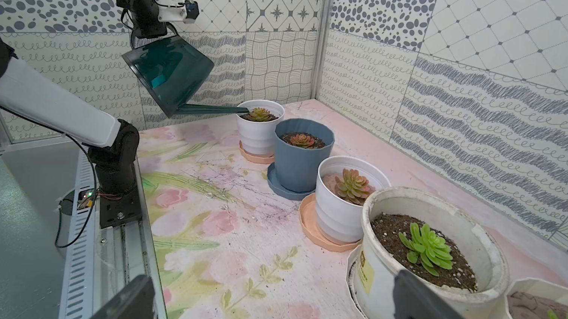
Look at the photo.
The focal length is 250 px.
Prompt: Tell me the along-axis distance from the gripper's tips to the blue pot near (297, 162). Answer in a sentence.
Response: I'd say 15.5 in.

Prompt: Do we move right or left to line up with the blue pot near (297, 162)? Answer in a sentence.
Response: Pretty sure it's right.

Prompt: Does reaching the yellow label near (364, 267) mean moving the hand left or right? Tell me briefly.
Response: From what I can see, right.

Prompt: In gripper-forward terms, how far away is the succulent near (429, 248) from the tips? Tell me briefly.
Response: The succulent near (429, 248): 6.9 in.

Prompt: Quick check: fingertips to the yellow label near (364, 267), along the approach axis, how far? Tell me briefly.
Response: 7.3 in ahead.

Prompt: The succulent near (429, 248) left of the gripper? True or false?
Response: false

